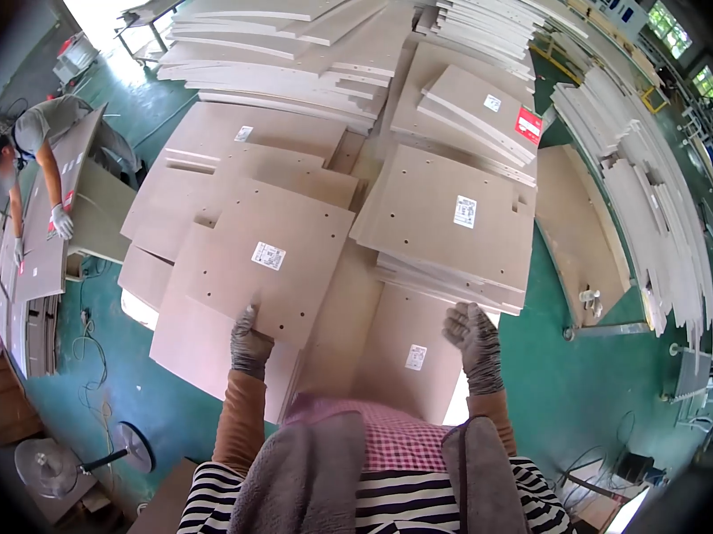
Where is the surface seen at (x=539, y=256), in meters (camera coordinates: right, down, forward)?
(1.102, -0.056, 1.384)

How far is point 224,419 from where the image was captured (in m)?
0.37

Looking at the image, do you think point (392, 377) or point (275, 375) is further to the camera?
point (392, 377)

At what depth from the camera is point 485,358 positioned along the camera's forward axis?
1.246 feet

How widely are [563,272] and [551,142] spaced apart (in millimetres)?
900

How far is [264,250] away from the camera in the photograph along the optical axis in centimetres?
50.5

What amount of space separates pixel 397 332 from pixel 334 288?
0.617 feet

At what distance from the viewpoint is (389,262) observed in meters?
0.54

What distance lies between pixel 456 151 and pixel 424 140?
9.0cm

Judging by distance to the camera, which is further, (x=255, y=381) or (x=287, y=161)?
(x=287, y=161)

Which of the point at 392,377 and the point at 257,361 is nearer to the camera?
the point at 257,361

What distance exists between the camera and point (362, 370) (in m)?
0.63

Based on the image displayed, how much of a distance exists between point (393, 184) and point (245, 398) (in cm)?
46.5

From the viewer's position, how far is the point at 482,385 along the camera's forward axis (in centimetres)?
36.9

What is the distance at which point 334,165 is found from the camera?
0.73m

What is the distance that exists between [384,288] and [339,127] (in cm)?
47.7

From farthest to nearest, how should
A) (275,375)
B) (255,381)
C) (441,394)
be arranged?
(441,394) > (275,375) > (255,381)

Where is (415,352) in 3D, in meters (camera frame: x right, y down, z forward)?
(0.142, 0.209, 0.634)

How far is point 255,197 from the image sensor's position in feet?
1.73

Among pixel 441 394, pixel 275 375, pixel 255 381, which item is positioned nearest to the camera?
pixel 255 381

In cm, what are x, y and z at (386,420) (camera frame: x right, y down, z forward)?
(3.9, 20.3, 31.9)

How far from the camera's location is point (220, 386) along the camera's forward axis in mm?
474

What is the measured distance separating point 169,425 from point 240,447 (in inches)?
57.54
